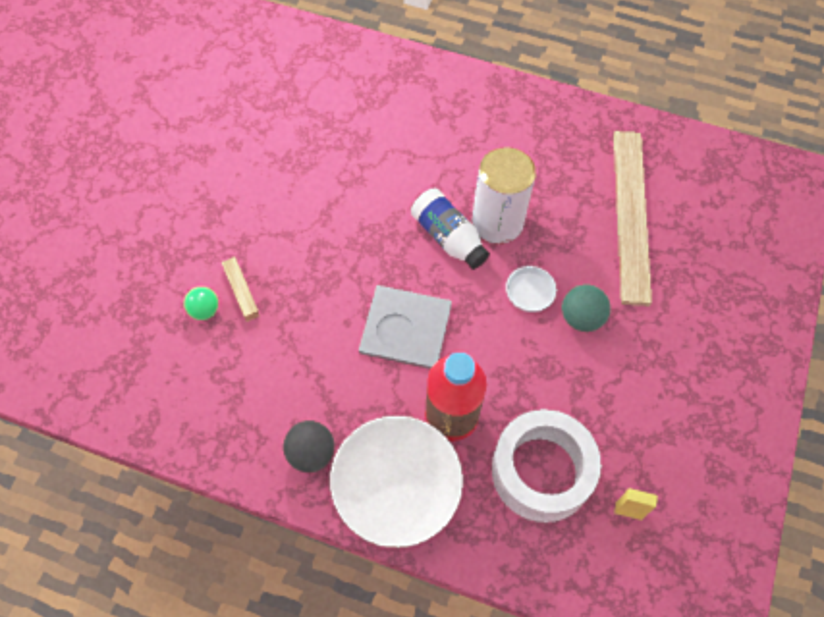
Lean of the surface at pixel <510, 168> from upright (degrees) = 90°
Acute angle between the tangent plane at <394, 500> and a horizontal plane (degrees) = 0°
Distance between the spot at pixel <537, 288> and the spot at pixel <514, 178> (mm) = 149 millimeters
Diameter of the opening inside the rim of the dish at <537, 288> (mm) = 58 millimeters
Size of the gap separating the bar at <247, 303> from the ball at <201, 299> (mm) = 21 millimeters
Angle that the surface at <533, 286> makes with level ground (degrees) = 1°
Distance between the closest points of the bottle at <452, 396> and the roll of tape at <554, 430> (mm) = 32 millimeters
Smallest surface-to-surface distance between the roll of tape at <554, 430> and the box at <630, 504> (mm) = 31 millimeters
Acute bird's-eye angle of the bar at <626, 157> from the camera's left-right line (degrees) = 86°
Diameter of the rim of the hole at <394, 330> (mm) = 45 millimeters
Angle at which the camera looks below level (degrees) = 64°
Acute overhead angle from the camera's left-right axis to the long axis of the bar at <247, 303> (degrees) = 65°
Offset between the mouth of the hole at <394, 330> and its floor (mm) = 4 millimeters
